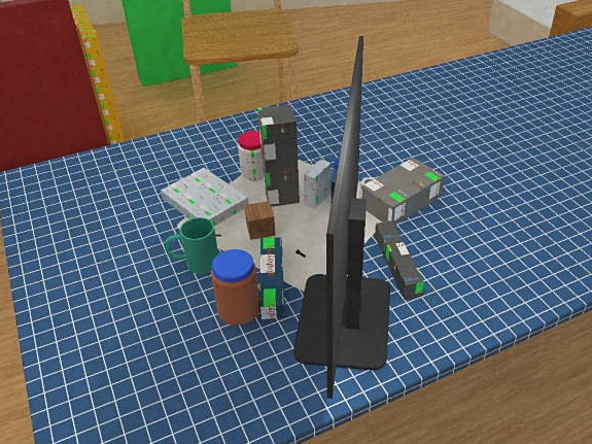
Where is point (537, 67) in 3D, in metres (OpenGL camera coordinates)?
(0.775, 0.495, -1.940)

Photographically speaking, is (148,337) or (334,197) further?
(148,337)

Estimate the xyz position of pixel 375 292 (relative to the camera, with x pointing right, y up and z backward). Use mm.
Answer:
(158, -139, -1227)

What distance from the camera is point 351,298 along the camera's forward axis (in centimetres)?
110.4

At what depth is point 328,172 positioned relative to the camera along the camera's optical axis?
143.3cm

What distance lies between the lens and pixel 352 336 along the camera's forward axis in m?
1.146

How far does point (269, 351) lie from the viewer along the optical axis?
114.1cm

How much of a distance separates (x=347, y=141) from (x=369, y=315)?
0.456m

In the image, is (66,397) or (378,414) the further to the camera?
(378,414)

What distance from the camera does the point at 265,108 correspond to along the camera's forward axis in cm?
135.8

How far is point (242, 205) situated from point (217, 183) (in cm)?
9.1

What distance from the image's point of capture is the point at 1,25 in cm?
227.7

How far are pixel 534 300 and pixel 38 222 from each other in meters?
1.091

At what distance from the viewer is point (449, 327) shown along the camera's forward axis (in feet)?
3.823

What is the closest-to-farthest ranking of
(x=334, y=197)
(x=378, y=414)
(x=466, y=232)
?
(x=334, y=197), (x=466, y=232), (x=378, y=414)

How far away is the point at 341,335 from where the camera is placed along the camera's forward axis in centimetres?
114.9

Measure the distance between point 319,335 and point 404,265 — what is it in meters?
0.227
